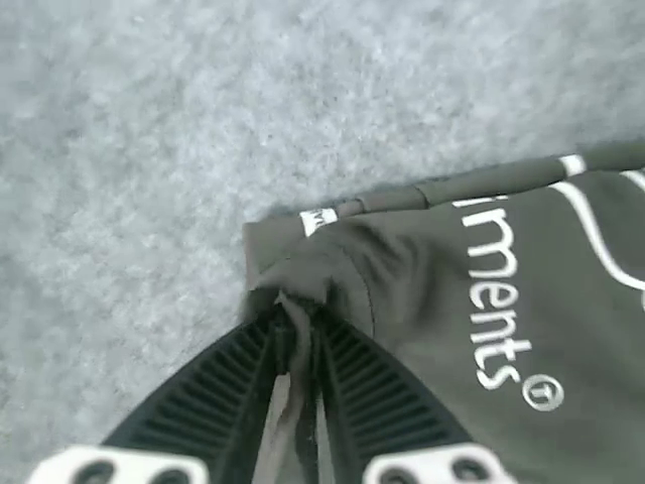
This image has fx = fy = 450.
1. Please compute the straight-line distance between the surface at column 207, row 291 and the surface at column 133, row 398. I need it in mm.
51
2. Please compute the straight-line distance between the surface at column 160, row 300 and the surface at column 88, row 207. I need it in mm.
38
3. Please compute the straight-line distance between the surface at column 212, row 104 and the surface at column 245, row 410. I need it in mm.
91
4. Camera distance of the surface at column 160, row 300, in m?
0.155
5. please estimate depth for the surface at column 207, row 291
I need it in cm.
15.5
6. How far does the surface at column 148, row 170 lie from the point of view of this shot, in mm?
142
